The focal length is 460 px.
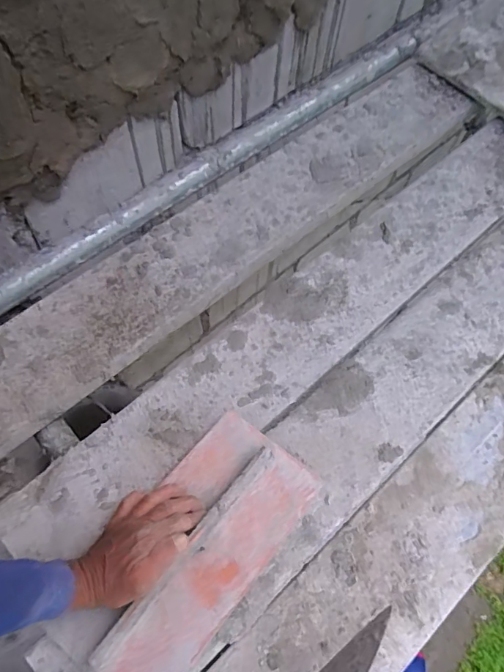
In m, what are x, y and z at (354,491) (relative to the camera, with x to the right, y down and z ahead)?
(0.131, 0.200, 0.566)

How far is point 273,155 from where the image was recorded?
0.81 m

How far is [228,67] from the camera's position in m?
0.98

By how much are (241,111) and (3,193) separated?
579 millimetres

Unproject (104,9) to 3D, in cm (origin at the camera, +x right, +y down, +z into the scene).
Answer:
(-21.7, -47.3, 72.3)

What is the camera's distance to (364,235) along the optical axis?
75.9cm

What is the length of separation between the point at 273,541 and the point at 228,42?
0.91 metres

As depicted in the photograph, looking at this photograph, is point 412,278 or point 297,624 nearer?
point 297,624

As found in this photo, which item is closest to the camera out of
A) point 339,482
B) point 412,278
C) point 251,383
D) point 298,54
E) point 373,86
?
point 339,482

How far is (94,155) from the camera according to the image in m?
0.90

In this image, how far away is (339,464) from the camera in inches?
22.87

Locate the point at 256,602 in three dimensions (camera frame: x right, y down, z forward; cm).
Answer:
(0.5, 30.5, 49.4)

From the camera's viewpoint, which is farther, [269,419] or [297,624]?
[269,419]

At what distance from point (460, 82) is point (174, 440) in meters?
0.85

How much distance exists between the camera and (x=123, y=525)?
479 mm

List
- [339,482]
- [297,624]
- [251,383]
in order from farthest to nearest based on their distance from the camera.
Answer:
[251,383] → [339,482] → [297,624]

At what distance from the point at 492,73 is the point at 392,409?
71.2cm

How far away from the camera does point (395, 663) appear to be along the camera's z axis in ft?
1.56

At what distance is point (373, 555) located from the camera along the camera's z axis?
0.54 metres

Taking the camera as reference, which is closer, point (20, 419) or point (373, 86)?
point (20, 419)

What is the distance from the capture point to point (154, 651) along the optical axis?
0.46 m

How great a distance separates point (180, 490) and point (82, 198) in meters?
0.67

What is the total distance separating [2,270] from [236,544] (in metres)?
0.49
